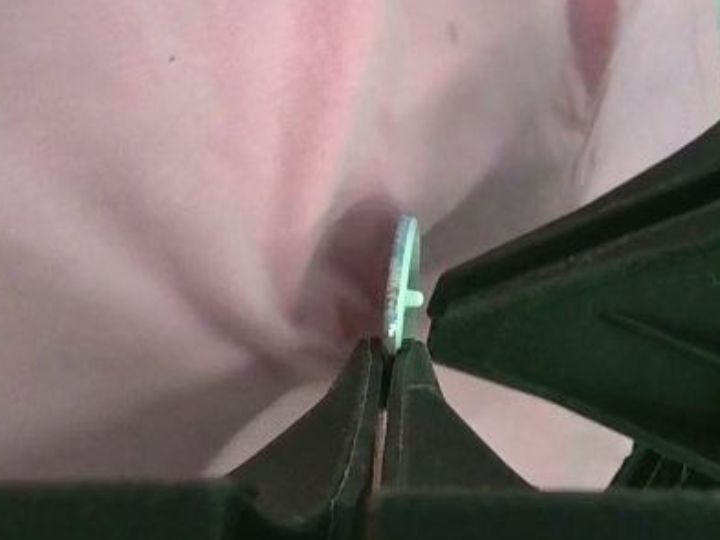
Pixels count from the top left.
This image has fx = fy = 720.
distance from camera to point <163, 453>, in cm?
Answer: roughly 13.4 centimetres
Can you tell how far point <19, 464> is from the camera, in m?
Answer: roughly 0.114 metres
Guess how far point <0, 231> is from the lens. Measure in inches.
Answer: roughly 4.1 inches
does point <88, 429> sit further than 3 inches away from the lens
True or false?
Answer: true
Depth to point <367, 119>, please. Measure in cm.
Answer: roughly 15.5 centimetres
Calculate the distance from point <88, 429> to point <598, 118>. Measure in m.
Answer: roughly 0.183 metres
